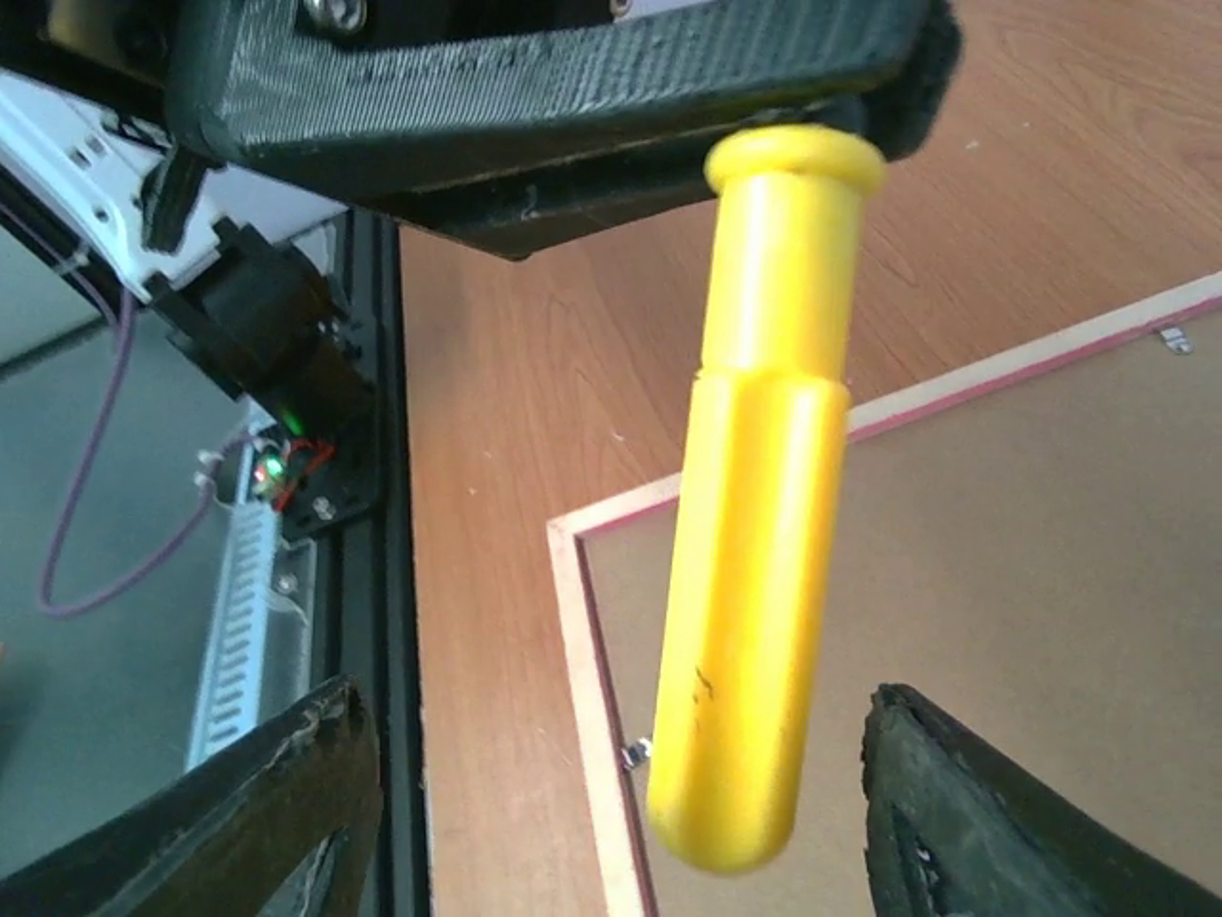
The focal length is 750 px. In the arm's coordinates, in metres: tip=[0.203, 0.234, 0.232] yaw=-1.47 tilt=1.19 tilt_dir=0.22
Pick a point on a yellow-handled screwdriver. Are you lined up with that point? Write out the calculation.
Yellow-handled screwdriver: at (755, 516)
Spot straight below the gripper: below the image
Gap right in the image ≈ 0.022 m
Gap up in the image ≈ 0.011 m
Image right, in the arm's axes = (cos(yaw), sin(yaw)) = (cos(-1.47), sin(-1.47)) = (0.101, -0.995)
Image up, in the arm's axes = (-sin(yaw), cos(yaw)) = (0.995, 0.101)
Move = gap right × image right + gap up × image up = 0.022 × (0.101, -0.995) + 0.011 × (0.995, 0.101) = (0.013, -0.021) m
Goal = tip + move = (0.203, 0.234) + (0.013, -0.021) = (0.216, 0.213) m
Distance to move = √(0.013² + (-0.021)²) = 0.025 m
Lined up (within 0.02 m)? 0.025 ≥ 0.02, so no
